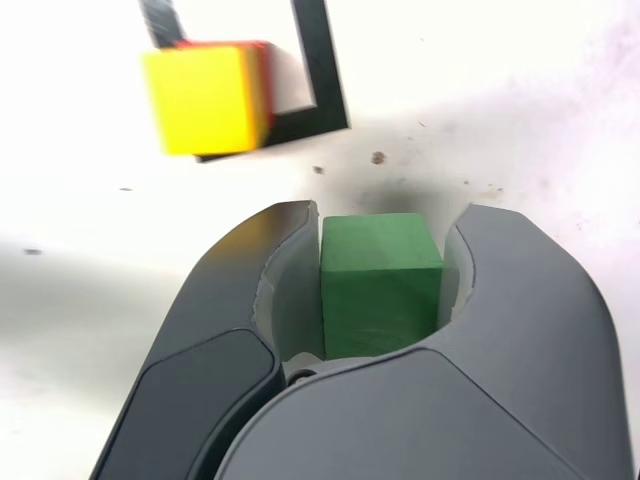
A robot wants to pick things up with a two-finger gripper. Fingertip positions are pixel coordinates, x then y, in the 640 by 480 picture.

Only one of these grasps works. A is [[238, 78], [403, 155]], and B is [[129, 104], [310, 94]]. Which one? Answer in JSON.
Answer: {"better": "B", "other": "finger_hits_object"}

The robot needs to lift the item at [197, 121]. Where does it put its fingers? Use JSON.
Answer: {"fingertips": [[142, 97], [295, 92]]}

